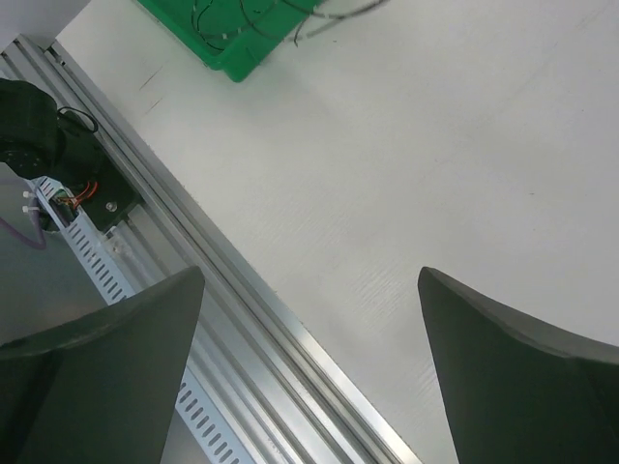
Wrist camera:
What's the camera's distance to the point at (x=132, y=376)? No need to be exact. Say it as you would aloud. four inches
Would the point at (x=438, y=299) be more than 6.8 inches from the camera in this shot? (Y/N) N
Next, the distance between the point at (x=530, y=186) and the point at (x=181, y=258). No need to be exact. Say it as you would aloud. fifteen inches
How far away from the viewer does the point at (x=181, y=258) sit? No need to be exact. Say it as you would aloud. eighteen inches
